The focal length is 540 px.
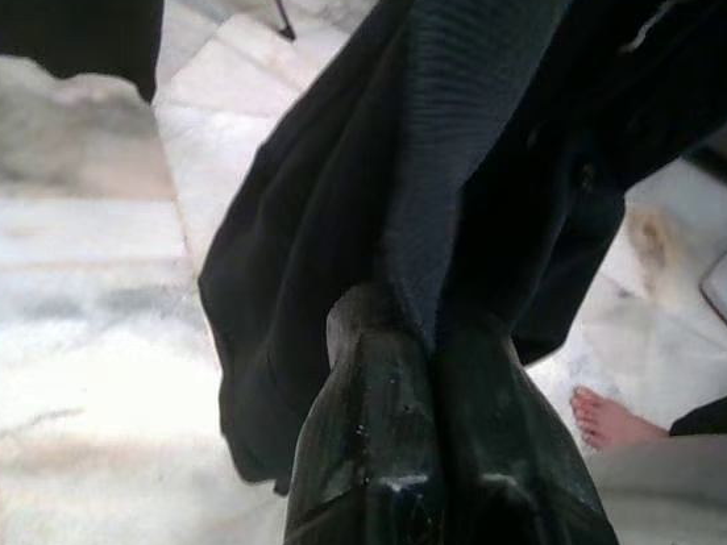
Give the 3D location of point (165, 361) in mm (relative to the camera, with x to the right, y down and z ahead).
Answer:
(-274, 123, 736)

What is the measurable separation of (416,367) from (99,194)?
2.940ft

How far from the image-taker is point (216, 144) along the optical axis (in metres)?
0.954

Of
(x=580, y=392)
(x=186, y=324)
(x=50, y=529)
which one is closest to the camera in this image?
(x=50, y=529)

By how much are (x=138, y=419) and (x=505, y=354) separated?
0.714 m

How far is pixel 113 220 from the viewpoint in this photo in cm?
82.6

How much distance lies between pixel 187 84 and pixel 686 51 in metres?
1.039

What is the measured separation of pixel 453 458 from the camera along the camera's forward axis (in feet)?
0.199

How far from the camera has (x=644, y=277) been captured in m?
1.091

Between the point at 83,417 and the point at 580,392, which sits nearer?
the point at 83,417

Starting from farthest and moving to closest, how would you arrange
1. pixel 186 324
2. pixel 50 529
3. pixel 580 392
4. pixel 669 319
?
pixel 669 319 > pixel 580 392 > pixel 186 324 > pixel 50 529

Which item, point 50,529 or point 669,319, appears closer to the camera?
point 50,529

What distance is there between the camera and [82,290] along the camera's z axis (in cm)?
75.4

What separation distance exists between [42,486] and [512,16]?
2.420 feet

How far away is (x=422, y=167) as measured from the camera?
71 mm

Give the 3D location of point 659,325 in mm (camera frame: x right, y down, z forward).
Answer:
(577, 104, 1033)

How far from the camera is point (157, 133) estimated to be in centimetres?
92.9

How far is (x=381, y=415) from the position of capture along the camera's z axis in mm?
61

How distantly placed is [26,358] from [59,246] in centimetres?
17.7

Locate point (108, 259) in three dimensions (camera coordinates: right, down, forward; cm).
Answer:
(-38.1, -1.9, 78.9)

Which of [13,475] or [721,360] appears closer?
[13,475]

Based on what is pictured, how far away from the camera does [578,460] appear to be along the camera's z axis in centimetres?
6.1

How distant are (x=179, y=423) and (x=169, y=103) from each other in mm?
592
